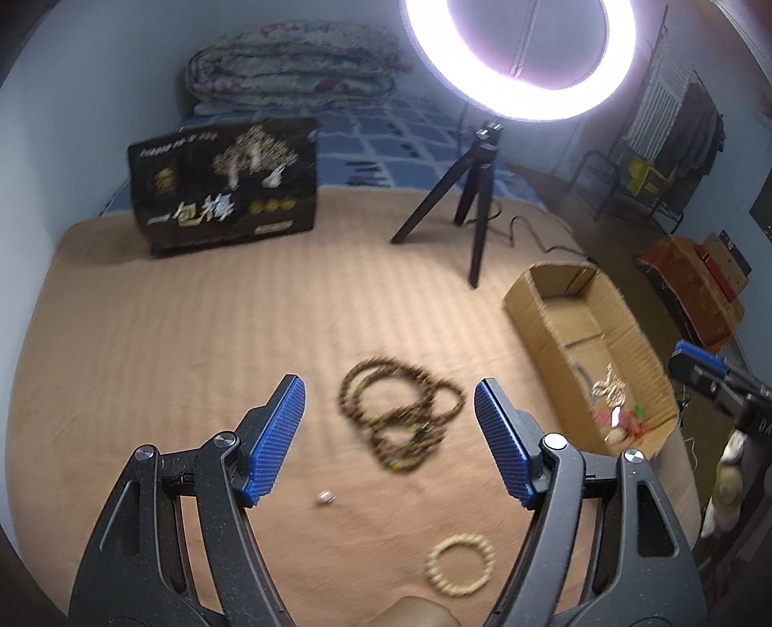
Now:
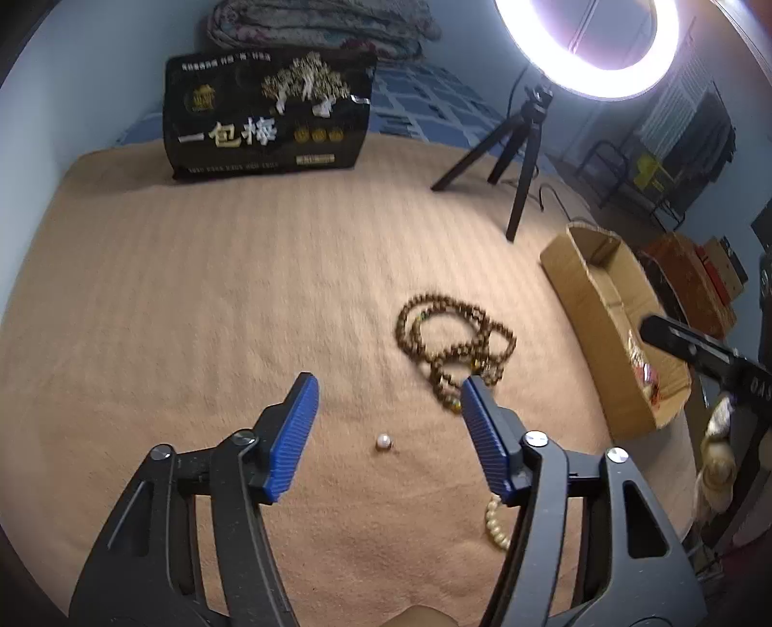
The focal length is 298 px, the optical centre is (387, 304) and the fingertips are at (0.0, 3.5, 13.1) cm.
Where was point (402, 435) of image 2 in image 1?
[343, 491]
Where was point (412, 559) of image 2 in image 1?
[354, 596]
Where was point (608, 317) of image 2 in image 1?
[566, 363]
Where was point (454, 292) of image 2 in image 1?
[401, 354]
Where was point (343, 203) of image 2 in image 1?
[298, 271]
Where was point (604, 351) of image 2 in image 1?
[567, 397]
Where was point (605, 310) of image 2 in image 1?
[563, 356]
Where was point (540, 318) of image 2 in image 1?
[498, 368]
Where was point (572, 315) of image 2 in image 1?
[538, 360]
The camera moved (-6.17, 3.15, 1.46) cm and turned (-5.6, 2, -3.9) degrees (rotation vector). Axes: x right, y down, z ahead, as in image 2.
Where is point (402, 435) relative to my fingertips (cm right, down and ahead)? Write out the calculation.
Match in image 1: (343, 491)
Lens distortion: too large to triangulate
Estimated depth ≈ 19.4 cm
Right of the camera ≈ 1.0 cm
Down from the camera ≈ 9.2 cm
Offset = (right, down, depth) − fingertips = (1.0, 9.2, 19.4) − (0.0, 3.5, 13.1) = (1.0, 5.7, 6.3) cm
Between the fingers? no
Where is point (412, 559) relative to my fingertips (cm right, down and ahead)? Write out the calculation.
Match in image 1: (354, 596)
Lens distortion: too large to triangulate
Estimated depth ≈ 14.4 cm
Right of the camera ≈ 1.7 cm
Down from the camera ≈ 17.1 cm
Offset = (right, down, depth) − fingertips = (1.7, 17.1, 14.4) − (0.0, 3.5, 13.1) = (1.7, 13.6, 1.3) cm
Between the fingers? no
